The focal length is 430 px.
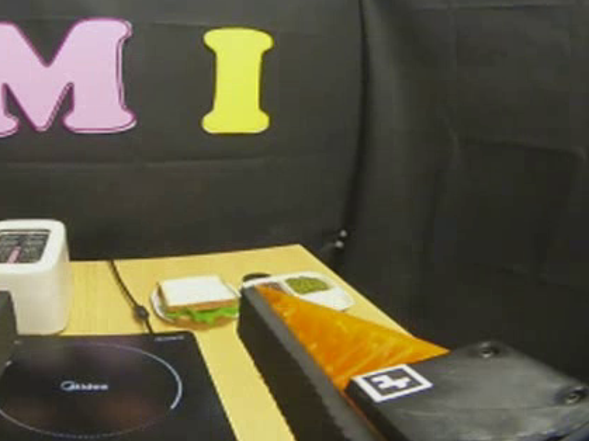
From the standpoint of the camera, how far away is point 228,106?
3.018 ft

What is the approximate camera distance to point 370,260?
1180 millimetres

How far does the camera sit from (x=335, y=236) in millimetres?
1230

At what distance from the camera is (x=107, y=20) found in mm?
728

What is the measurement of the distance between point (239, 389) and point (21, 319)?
0.983 feet

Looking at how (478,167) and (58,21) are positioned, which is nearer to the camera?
(58,21)

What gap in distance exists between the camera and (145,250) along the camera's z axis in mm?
947

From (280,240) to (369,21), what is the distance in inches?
27.44

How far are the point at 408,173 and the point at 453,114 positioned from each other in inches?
8.31

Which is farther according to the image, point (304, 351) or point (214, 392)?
point (214, 392)

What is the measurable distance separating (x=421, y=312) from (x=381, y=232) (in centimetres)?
28.1

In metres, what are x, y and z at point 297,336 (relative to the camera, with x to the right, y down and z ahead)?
(0.004, 0.038, 0.121)

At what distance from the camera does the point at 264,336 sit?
131 mm

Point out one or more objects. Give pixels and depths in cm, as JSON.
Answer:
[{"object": "cooktop", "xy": [92, 412], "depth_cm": 35.4}]

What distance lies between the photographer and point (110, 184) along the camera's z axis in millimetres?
848

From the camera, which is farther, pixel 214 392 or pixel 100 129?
pixel 100 129

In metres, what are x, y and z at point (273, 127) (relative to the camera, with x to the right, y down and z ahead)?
(-0.047, -0.248, 0.996)

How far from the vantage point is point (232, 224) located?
40.92 inches
